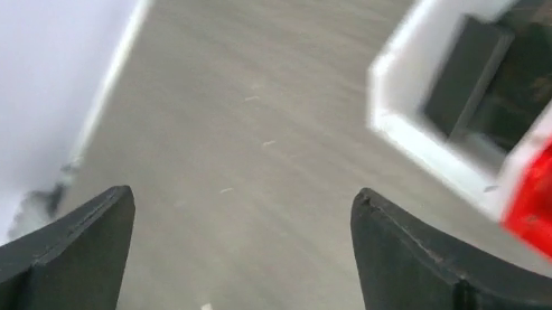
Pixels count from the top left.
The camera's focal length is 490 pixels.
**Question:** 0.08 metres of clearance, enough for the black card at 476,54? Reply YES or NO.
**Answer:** YES.

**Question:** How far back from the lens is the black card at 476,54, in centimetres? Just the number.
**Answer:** 34.1

